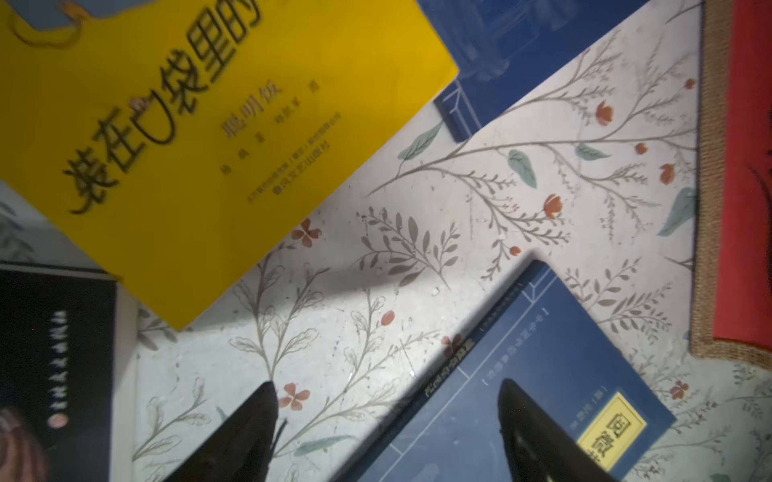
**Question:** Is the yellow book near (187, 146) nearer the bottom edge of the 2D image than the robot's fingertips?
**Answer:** No.

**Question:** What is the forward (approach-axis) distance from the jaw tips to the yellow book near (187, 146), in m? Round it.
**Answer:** 0.04 metres.

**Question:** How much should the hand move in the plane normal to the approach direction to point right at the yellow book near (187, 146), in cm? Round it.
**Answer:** Move the gripper 7 centimetres to the left and 7 centimetres up.

